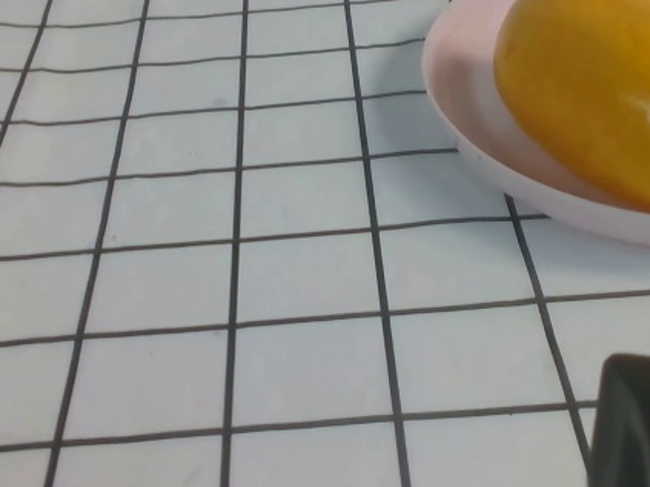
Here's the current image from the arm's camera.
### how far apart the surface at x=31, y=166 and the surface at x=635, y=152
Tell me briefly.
The distance of the surface at x=31, y=166 from the surface at x=635, y=152 is about 22.6 cm.

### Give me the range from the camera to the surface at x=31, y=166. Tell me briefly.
The surface at x=31, y=166 is at a depth of 36.7 cm.

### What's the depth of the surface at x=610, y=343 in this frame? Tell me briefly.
The camera sees the surface at x=610, y=343 at a depth of 27.6 cm.

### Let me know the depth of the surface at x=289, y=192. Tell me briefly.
Measured from the camera, the surface at x=289, y=192 is 34.1 cm away.

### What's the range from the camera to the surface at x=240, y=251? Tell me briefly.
The z-distance from the camera to the surface at x=240, y=251 is 32.0 cm.

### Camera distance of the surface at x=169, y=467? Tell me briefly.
The surface at x=169, y=467 has a depth from the camera of 25.9 cm.

